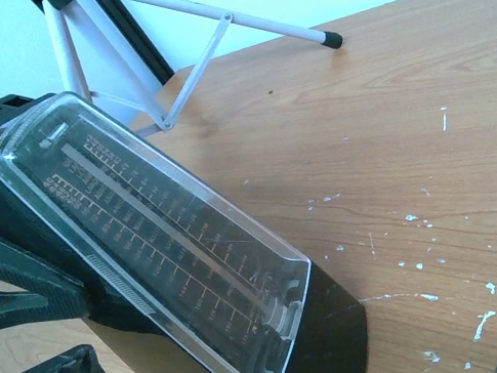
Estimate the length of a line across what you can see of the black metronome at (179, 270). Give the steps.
Actual size: about 8.7 cm
Endpoints: (118, 355), (230, 201)
Apparent size = sqrt((230 - 118)^2 + (355 - 201)^2) = 190 px
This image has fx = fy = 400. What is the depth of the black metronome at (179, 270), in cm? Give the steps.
Distance = focal length * actual size / apparent size = 400 * 8.7 / 190 = 18.3 cm
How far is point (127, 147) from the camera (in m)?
0.171
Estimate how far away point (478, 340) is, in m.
0.214
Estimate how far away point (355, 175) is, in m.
0.350
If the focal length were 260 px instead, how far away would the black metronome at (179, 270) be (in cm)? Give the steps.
Distance = focal length * actual size / apparent size = 260 * 8.7 / 190 = 11.9 cm
